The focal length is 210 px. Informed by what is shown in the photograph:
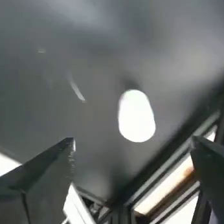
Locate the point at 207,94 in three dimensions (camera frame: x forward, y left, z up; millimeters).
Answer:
(244, -112, 20)

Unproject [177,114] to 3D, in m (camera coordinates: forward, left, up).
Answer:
(0.259, -0.081, -0.004)

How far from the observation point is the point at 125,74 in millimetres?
244

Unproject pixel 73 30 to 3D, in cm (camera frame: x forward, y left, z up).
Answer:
(23.0, 4.1, 8.8)

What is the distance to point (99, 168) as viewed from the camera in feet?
1.014

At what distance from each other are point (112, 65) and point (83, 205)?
0.181 meters

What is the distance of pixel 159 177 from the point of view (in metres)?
0.287

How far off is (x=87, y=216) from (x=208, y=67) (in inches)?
9.09

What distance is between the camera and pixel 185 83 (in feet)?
0.792

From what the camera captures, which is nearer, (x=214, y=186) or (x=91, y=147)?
(x=214, y=186)

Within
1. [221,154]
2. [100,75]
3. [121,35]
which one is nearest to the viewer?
[221,154]

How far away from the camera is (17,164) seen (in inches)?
12.66

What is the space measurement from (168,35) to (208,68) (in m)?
0.058

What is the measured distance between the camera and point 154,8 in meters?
0.212

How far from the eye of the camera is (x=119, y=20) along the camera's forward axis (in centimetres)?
22.0

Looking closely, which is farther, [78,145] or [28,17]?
[78,145]

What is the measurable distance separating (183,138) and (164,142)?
25 millimetres

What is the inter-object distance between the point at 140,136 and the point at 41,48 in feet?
0.489

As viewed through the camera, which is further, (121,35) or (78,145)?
(78,145)

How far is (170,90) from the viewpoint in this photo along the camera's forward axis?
0.247 metres

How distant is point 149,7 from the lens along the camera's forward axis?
21.2cm

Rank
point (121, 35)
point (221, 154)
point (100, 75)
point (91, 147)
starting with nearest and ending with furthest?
point (221, 154), point (121, 35), point (100, 75), point (91, 147)
